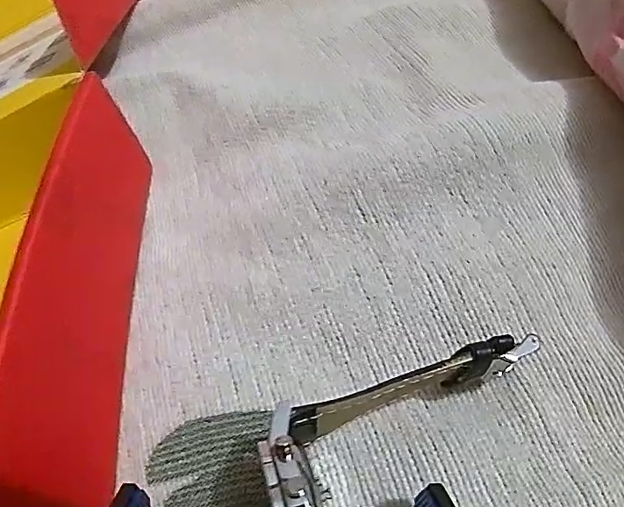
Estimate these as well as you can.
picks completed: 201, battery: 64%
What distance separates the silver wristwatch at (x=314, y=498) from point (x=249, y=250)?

Approximately 3.5 inches.

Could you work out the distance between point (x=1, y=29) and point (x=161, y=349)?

Roughly 15.6 inches in a straight line.

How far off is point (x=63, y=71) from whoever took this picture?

8.2 inches.

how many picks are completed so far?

201 picks

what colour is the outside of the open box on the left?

It's red on the outside.

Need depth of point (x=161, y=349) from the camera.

Roughly 6.6 inches from the viewpoint.

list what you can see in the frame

A wristwatch, a red and yellow box, a ribbed pale cloth, some pink and white fabric in the top right corner, and two gripper tips at the bottom edge.

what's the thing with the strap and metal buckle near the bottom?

It's a wristwatch lying on its side.

